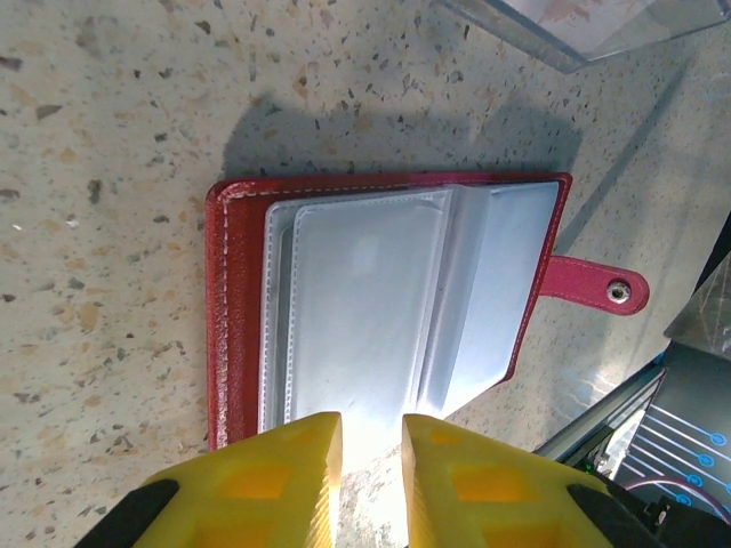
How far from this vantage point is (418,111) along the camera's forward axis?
124mm

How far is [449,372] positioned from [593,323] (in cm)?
19.3

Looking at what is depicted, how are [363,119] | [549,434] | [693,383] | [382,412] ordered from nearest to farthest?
[363,119] → [382,412] → [549,434] → [693,383]

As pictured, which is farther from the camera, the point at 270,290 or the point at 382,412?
the point at 382,412

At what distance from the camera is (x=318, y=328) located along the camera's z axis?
0.377 ft

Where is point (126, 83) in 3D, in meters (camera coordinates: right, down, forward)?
(-0.041, -0.033, 0.076)

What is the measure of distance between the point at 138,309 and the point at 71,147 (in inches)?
1.34

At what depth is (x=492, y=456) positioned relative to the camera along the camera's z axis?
70 mm

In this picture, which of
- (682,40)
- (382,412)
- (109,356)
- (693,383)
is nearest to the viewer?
(109,356)

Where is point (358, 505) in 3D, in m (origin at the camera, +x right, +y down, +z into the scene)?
(-0.003, 0.096, 0.183)

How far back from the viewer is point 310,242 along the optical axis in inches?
4.07

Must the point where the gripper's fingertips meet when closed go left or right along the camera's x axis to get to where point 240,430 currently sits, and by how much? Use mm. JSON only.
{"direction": "left", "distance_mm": 33}

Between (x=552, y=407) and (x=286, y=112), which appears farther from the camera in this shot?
(x=552, y=407)

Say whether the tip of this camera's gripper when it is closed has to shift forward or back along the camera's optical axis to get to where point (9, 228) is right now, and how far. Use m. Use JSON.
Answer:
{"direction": "back", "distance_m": 0.021}

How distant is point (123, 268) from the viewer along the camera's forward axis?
0.09 m

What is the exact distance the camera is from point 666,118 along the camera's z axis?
257 mm

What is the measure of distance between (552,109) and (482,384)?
0.386 feet

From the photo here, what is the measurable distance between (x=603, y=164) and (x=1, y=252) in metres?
0.24

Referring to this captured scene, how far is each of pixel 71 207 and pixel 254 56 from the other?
45 mm

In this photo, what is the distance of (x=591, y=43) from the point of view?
143mm

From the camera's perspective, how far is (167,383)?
10.3 cm

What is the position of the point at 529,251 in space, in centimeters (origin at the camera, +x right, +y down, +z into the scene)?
(6.7, -0.9, 18.1)

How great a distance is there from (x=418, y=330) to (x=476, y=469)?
0.258ft

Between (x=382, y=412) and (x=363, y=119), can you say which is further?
(x=382, y=412)

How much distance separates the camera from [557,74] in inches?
6.47

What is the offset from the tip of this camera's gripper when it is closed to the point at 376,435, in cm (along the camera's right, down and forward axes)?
(0.2, 2.2, 6.0)

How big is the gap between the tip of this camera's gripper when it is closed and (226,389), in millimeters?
37
